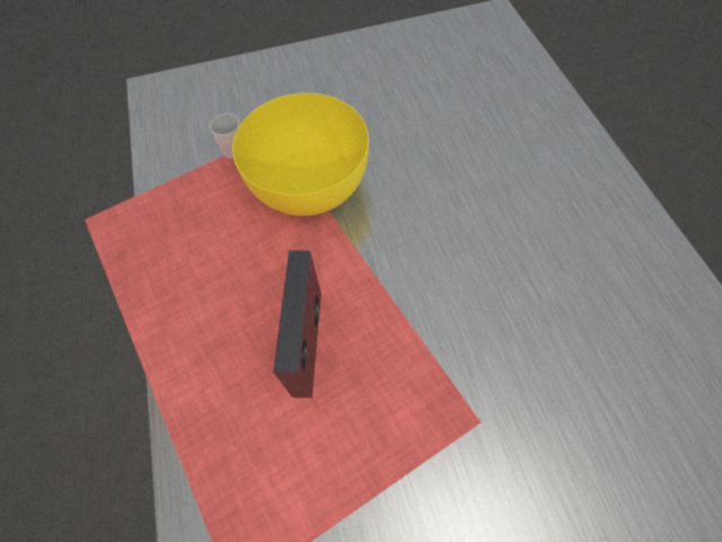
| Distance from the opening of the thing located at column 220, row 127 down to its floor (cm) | 4.6 |
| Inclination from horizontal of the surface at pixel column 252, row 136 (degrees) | 81 |
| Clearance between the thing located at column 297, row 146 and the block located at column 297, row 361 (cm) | 8.4 |
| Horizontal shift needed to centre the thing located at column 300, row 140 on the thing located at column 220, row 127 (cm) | 12.8 |
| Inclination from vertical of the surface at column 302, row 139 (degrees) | 38 |
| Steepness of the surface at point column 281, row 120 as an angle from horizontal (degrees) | 77 |
